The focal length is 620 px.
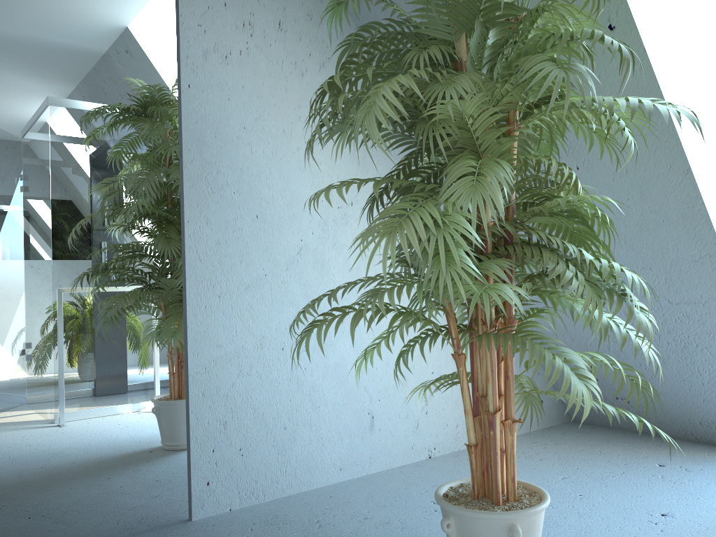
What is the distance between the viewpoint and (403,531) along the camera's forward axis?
78.8 inches

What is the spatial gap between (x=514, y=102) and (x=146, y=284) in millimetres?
1341

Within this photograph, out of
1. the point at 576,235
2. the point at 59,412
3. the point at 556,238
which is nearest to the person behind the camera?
the point at 556,238

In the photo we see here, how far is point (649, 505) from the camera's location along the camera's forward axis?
2154mm

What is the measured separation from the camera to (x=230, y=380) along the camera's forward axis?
7.46 ft

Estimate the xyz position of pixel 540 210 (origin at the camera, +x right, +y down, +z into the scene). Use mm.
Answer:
(478, -151, 1626)

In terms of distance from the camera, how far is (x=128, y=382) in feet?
6.79

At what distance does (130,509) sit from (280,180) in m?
1.29

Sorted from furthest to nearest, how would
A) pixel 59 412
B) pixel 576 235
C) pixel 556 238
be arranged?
pixel 59 412 → pixel 576 235 → pixel 556 238

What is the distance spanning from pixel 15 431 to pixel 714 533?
84.6 inches

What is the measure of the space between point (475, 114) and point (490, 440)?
2.55 feet

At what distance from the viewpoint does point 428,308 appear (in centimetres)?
143

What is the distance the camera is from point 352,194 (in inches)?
104

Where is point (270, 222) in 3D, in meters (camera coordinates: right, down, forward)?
(-0.34, -0.18, 2.41)

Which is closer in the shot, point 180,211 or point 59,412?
point 59,412

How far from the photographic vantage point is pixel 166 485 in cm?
213

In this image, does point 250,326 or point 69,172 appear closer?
point 69,172

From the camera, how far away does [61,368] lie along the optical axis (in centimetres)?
195

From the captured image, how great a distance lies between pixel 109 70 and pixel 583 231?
1601 millimetres

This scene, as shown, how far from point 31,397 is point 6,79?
38.4 inches

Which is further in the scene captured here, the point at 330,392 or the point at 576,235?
the point at 330,392

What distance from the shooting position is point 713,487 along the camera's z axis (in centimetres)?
232

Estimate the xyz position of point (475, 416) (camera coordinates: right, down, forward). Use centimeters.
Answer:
(30, 38, 160)
